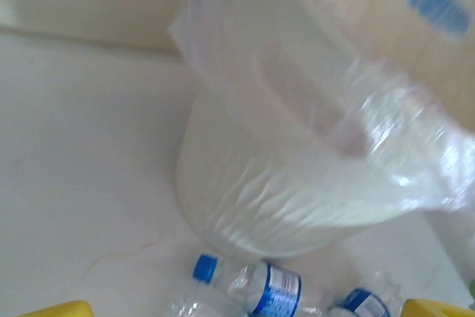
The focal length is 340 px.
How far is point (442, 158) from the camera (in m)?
0.16
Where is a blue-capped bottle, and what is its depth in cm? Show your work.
Pixel: (273, 291)
Edge pixels: (195, 266), (327, 310)
Apparent size = sqrt((327 - 195)^2 + (310 - 266)^2) = 139 px
True size: about 15.5 cm
Distance from the camera = focal length * true size / apparent size = 340 * 15.5 / 139 = 37.9 cm
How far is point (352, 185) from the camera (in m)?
0.21
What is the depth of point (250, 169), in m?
0.25
